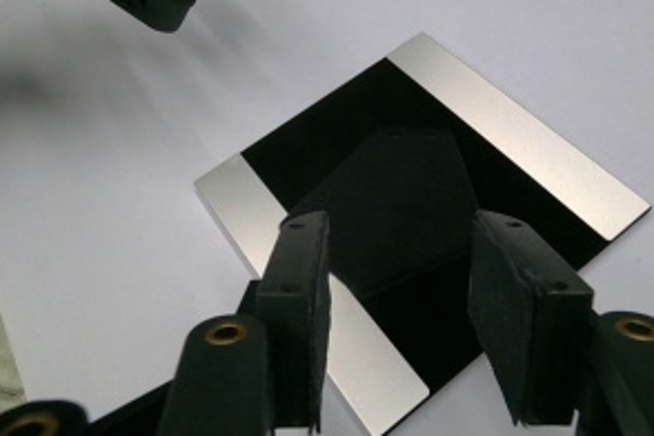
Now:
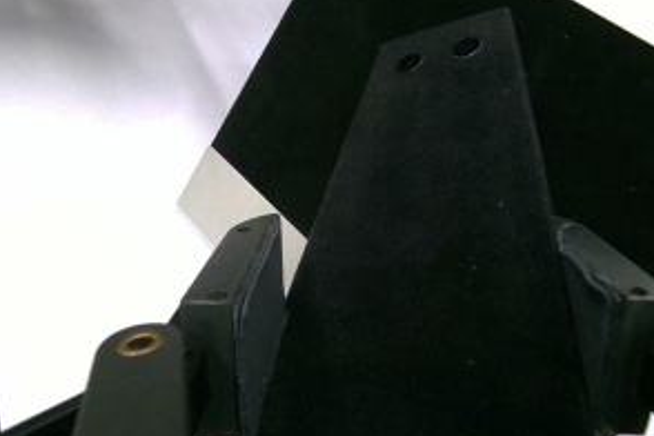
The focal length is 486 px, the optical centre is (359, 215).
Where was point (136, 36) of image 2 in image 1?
[108, 143]
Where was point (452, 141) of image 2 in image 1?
moved
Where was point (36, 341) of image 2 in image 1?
hidden
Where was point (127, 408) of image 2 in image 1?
on the gripper
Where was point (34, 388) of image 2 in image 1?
out of view
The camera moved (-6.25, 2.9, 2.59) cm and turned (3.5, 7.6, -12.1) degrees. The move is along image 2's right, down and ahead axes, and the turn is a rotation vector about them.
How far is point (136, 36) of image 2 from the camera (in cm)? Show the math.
Same point in image 1: (108, 143)
Lens distortion: small
With the camera's turn undone = (108, 143) rotated by (-3.5, -7.6, 12.1) degrees = (43, 107)
Parallax in x = 43 - 136 = -93 px
Pixels from centre = 43 - 359 = -316 px
Depth = (focal length · move right - pixels from centre · move ahead) / parallax = (486 · (-6.25) - (-316) · 2.59) / (-93) = (-3037.5 - (-818.44)) / (-93) = -2219.06 / (-93) = 23.9 cm
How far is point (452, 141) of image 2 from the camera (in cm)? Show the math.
Same point in image 1: it moved, so can't triangulate
Estimated depth ≈ 10.2 cm
